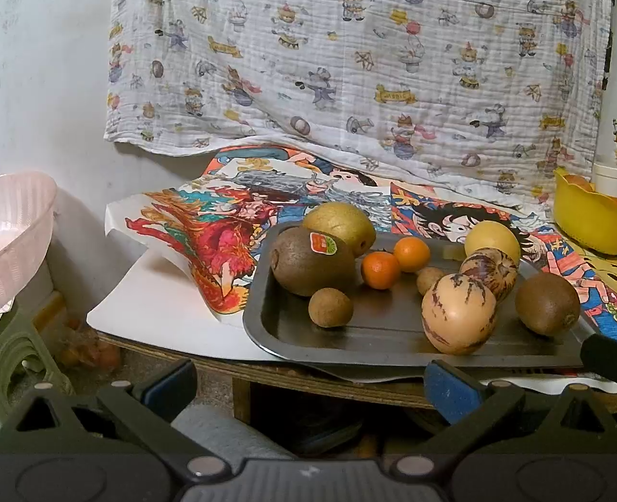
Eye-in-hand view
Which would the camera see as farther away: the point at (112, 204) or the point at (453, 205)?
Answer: point at (453, 205)
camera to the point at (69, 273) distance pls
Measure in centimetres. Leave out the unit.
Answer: 88.4
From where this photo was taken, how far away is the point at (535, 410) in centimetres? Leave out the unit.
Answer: 7.1
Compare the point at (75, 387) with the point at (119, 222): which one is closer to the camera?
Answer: point at (119, 222)
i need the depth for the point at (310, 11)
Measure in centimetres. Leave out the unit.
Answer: 51.2
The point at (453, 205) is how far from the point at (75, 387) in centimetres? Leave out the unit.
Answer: 105.4
